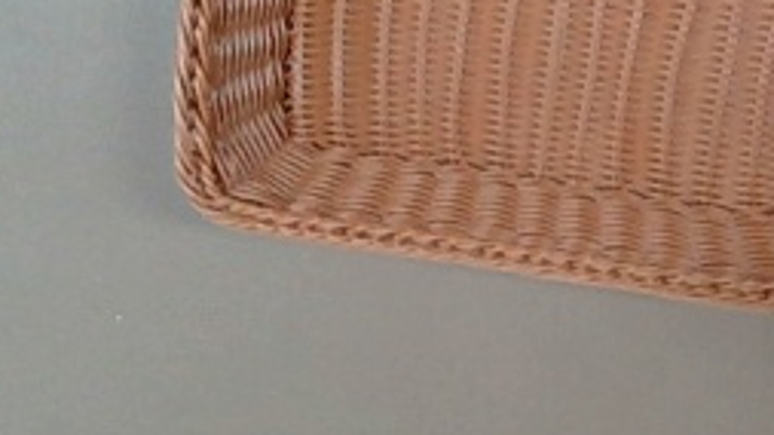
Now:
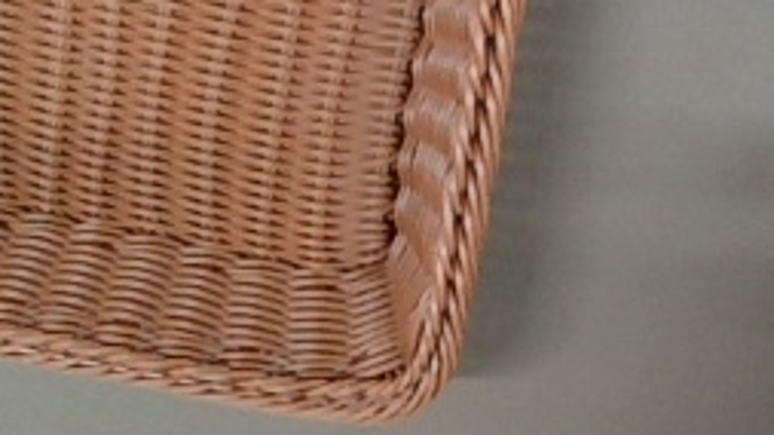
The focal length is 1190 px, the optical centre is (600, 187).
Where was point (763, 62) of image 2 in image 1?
out of view
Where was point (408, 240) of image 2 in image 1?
out of view
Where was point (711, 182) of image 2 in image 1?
out of view
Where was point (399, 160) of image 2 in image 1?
out of view
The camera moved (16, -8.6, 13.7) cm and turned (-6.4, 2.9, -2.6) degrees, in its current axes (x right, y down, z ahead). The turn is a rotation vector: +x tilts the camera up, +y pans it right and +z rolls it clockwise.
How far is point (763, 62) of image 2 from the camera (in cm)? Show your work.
In image 1: out of view, so can't triangulate
Depth by eye ≈ 46.4 cm
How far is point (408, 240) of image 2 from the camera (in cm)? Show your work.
In image 1: out of view, so can't triangulate
Depth by eye ≈ 46.3 cm
